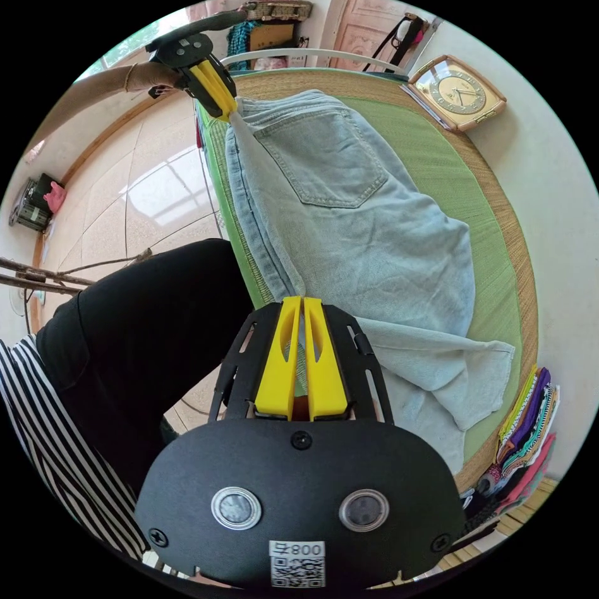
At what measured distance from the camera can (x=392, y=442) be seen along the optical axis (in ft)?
0.131

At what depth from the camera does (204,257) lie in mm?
237

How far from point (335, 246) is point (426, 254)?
0.566ft

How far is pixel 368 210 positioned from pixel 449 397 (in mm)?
395

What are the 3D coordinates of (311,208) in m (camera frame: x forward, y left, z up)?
(0.245, -0.017, 0.137)

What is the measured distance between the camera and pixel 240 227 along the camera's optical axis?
9.14 inches

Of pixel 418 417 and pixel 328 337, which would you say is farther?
pixel 418 417

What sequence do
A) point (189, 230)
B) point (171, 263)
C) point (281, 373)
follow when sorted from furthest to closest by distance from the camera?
point (189, 230)
point (171, 263)
point (281, 373)

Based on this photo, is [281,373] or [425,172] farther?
[425,172]

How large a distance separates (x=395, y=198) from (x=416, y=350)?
0.266m

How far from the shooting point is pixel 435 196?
0.274 metres

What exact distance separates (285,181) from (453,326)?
0.395 meters

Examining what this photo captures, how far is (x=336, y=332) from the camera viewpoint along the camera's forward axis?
0.088 metres

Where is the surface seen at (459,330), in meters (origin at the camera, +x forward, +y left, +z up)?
(0.255, -0.313, -0.058)

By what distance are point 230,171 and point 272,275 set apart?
0.195m

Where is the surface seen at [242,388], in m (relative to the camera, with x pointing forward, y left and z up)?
(0.062, 0.023, -0.035)

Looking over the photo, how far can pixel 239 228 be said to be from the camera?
0.760ft

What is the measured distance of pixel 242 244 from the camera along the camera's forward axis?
230mm

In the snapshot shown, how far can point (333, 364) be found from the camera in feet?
0.239

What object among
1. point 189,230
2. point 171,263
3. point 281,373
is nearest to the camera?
point 281,373

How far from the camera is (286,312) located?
0.331ft

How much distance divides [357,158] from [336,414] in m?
0.382

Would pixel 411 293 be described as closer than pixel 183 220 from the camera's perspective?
Yes
